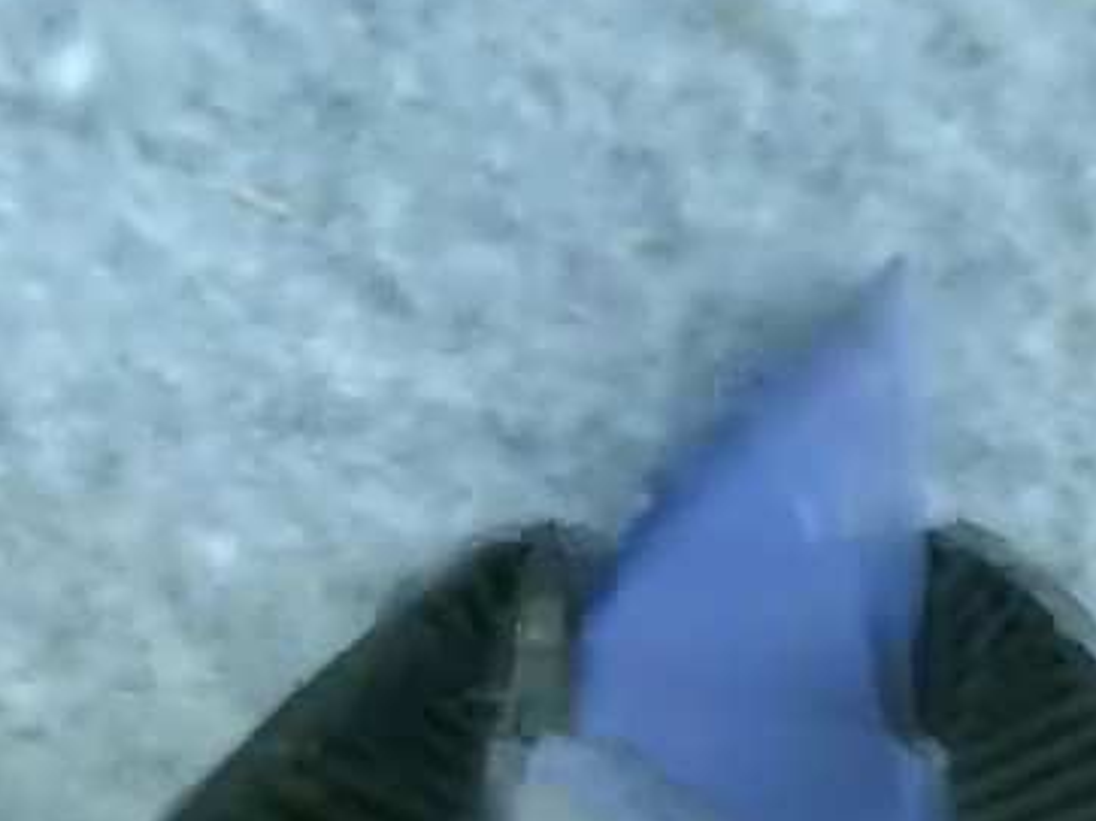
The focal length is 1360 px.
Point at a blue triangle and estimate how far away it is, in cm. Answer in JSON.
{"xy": [752, 631], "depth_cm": 11.0}
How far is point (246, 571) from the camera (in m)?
0.120
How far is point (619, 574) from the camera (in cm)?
11.2
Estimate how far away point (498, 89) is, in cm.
10.2
